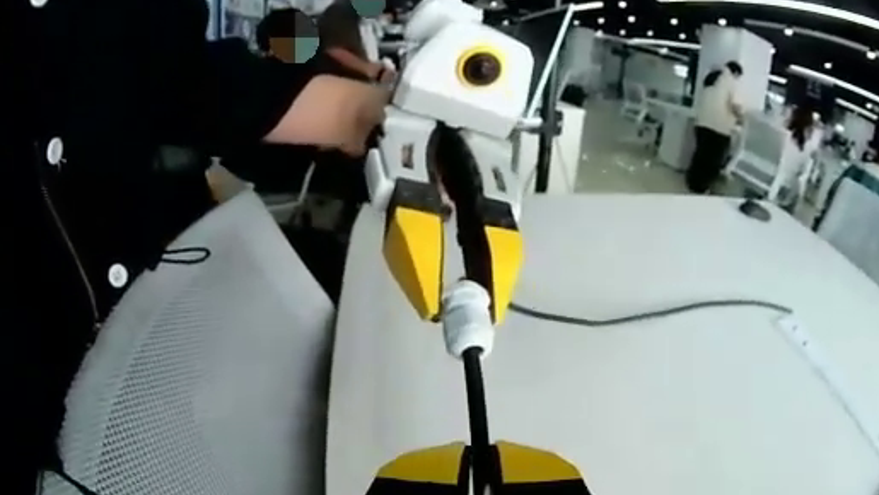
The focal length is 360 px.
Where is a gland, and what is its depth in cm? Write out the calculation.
Position in the image: (468, 318)
Edge pixels: (441, 322), (488, 315)
Apparent size = sqrt((488 - 441)^2 + (322 - 315)^2) = 48 px
Actual size: about 1.9 cm
Depth = focal length * actual size / apparent size = 360 * 1.9 / 48 = 14.2 cm
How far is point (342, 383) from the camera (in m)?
0.31
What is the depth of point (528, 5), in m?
4.04
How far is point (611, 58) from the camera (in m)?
4.38
